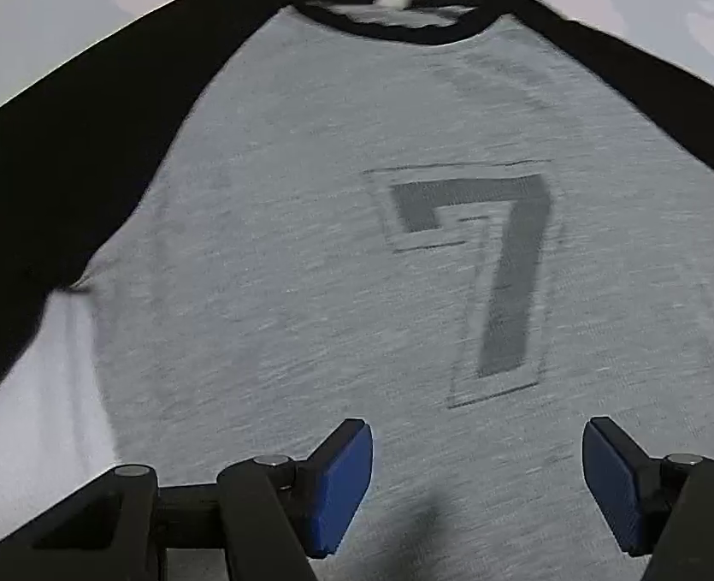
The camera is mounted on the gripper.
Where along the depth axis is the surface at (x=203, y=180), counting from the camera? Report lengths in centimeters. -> About 28.5 centimeters.
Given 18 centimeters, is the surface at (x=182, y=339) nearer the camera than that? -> no
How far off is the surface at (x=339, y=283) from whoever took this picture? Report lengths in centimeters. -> It's about 27.5 centimeters away.
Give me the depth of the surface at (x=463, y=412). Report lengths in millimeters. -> Close to 257 millimeters.
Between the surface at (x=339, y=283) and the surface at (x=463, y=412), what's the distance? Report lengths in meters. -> Just about 0.075 meters.
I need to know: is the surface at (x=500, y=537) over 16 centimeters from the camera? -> yes
